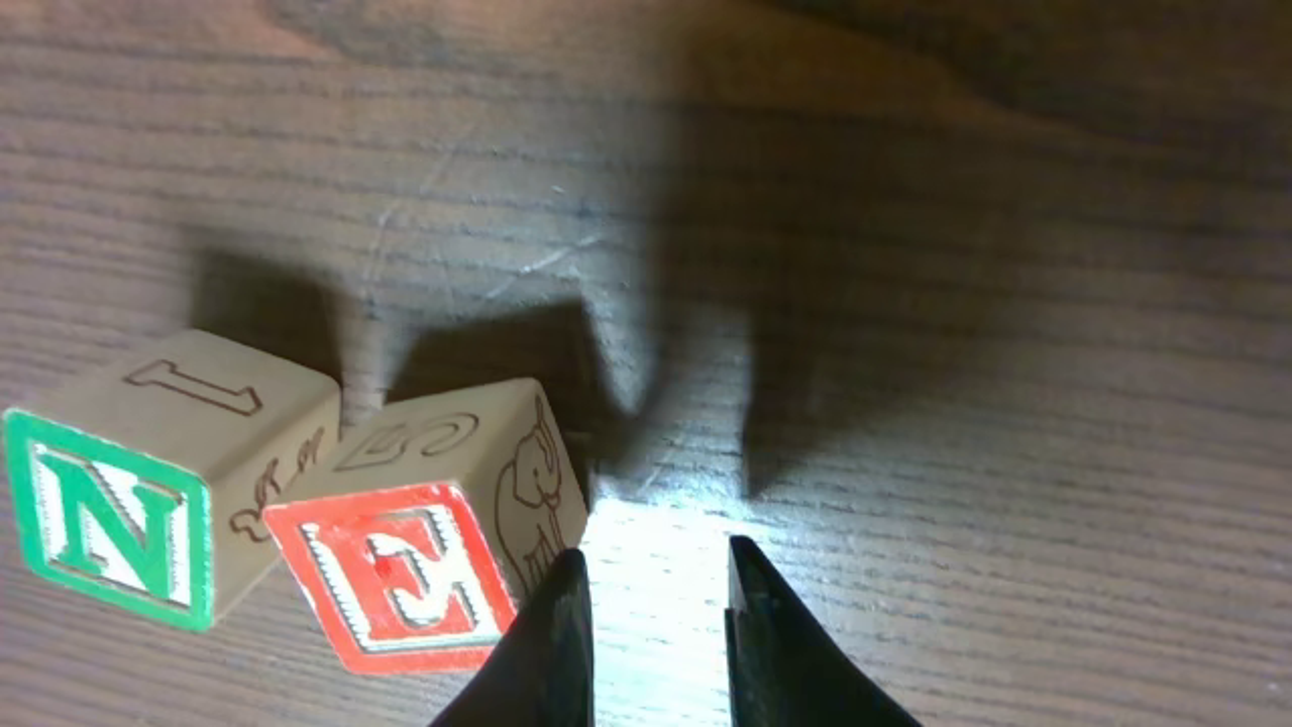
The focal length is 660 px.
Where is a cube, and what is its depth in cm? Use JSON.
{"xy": [158, 451], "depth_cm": 8.5}
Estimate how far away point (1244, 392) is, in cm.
8.7
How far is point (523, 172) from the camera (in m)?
0.092
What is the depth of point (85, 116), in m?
0.100
